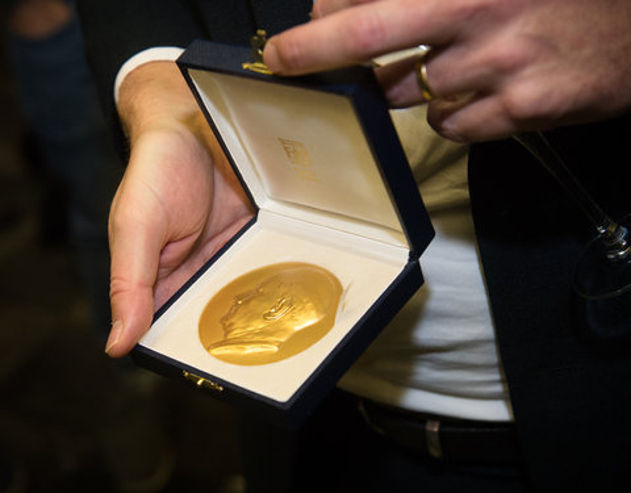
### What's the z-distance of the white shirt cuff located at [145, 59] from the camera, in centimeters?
60.4

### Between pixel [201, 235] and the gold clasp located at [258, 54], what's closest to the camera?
gold clasp located at [258, 54]

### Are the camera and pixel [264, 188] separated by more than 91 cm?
no

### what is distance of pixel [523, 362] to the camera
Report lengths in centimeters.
49.4

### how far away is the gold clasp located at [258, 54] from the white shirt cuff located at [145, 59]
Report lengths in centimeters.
16.9

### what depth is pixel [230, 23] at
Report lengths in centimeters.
56.5

